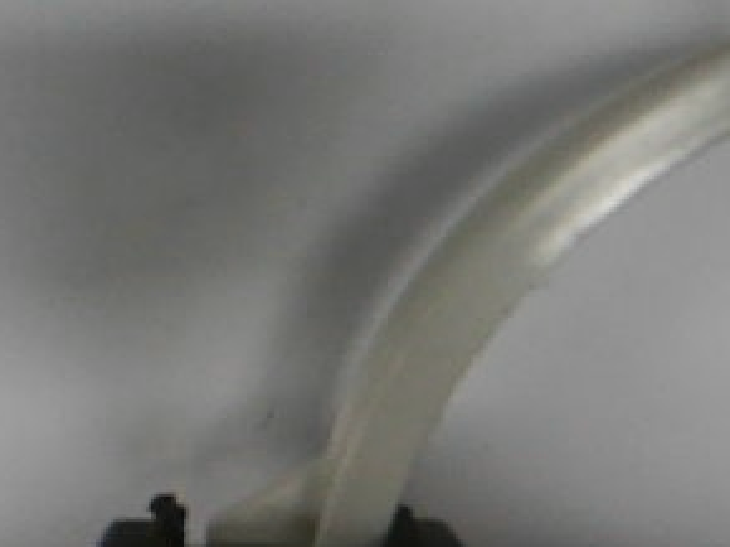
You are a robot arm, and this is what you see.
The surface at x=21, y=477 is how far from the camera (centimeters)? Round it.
14 centimeters
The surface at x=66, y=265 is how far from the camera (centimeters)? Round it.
14 centimeters
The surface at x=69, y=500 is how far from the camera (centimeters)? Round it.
14 centimeters
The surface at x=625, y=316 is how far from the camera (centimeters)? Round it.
16 centimeters
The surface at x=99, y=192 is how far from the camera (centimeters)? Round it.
14 centimeters
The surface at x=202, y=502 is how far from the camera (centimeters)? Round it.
14 centimeters
